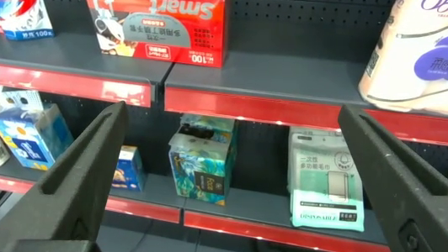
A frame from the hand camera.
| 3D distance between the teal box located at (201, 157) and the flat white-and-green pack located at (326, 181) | 32.4 cm |
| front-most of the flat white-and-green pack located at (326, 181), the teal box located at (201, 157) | the teal box |
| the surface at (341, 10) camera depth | 59.6 cm |
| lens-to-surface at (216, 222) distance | 69.2 cm |
